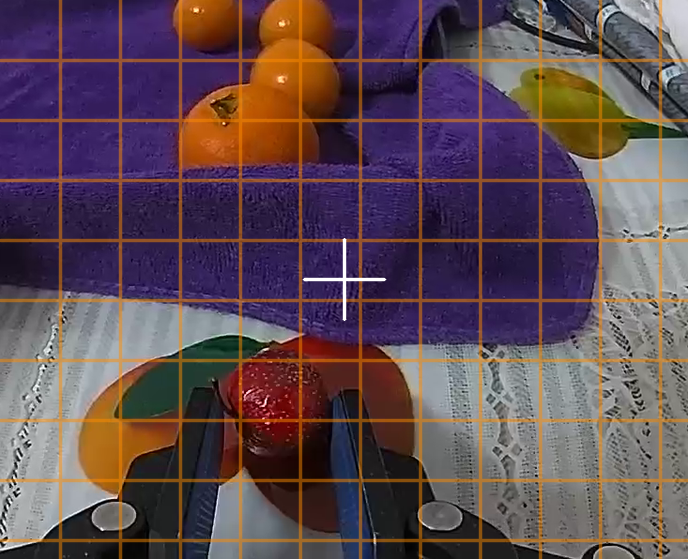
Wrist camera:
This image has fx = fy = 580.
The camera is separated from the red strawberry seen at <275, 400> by 0.114 metres.
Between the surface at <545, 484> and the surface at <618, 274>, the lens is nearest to the surface at <545, 484>.
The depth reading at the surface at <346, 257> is 0.140 metres.
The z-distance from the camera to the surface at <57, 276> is 0.161 metres.
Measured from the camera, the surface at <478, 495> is 0.121 metres away.
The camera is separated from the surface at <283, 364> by 0.121 metres.
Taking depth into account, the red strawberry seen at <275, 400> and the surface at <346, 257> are 0.042 metres apart.
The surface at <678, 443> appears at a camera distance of 0.124 metres.
